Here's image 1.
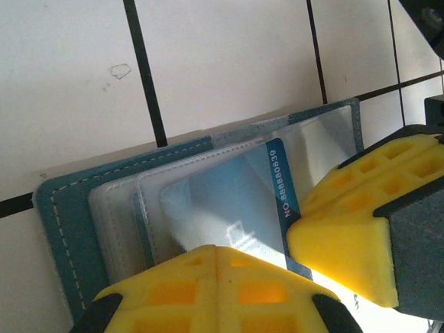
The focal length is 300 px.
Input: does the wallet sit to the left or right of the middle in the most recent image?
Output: left
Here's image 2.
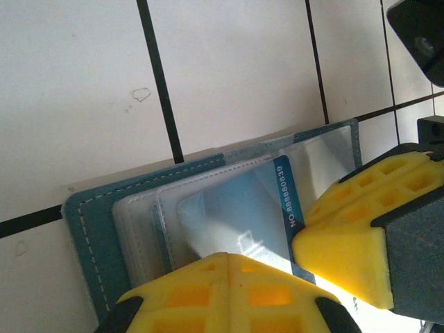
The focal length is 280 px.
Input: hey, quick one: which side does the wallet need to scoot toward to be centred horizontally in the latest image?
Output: right
